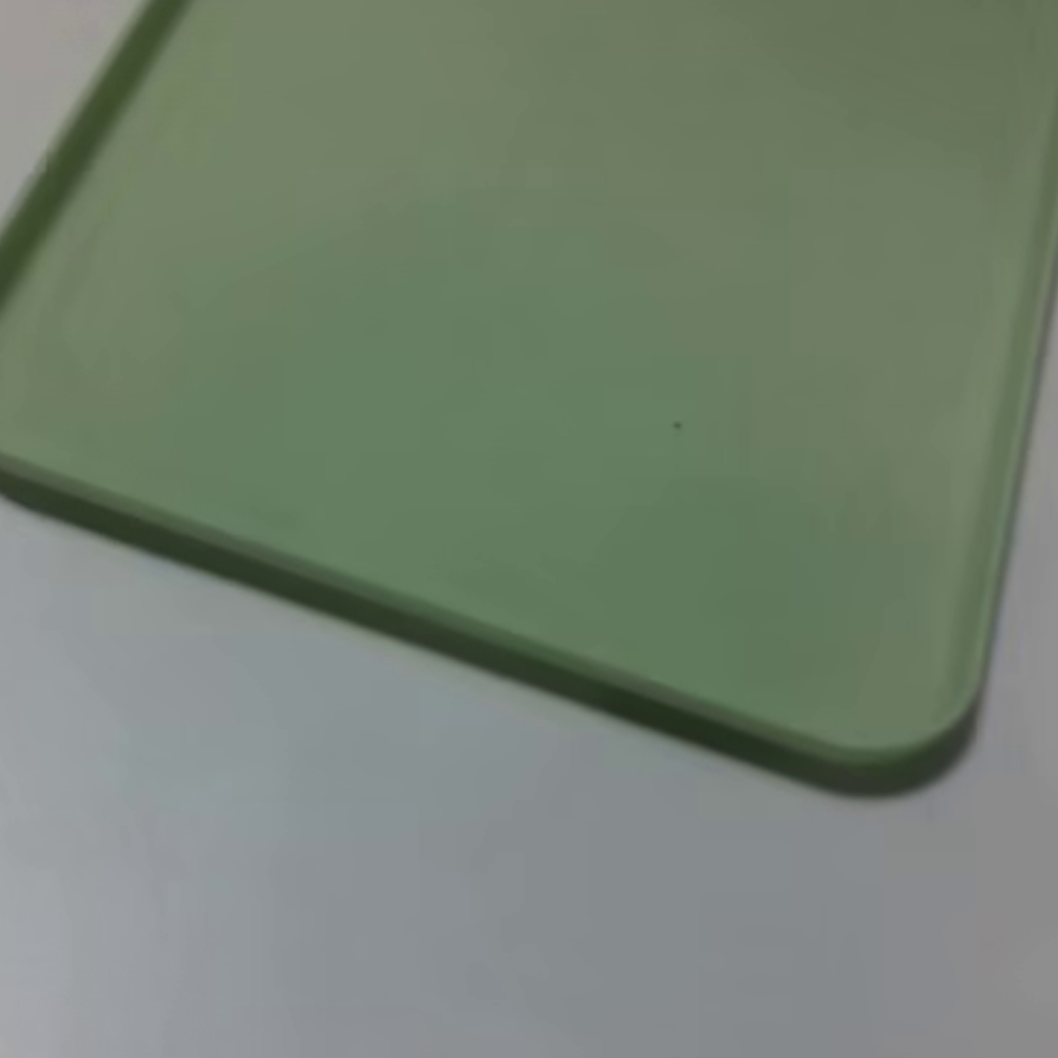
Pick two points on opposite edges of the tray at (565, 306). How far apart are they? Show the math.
True span ~ 26.2 cm
Opposite edges: (15, 214), (1033, 397)
Span in pixels = sqrt((1033 - 15)**2 + (397 - 214)**2) = 1034 px
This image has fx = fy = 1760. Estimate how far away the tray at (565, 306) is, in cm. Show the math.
Depth = focal length * true span / span in pixels = 1760 * 26.2 / 1034 = 44.6 cm
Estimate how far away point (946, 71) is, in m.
0.526
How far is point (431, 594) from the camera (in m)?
0.411
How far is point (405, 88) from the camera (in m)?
0.494
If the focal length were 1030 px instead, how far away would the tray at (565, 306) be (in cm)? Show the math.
Depth = focal length * true span / span in pixels = 1030 * 26.2 / 1034 = 26.1 cm
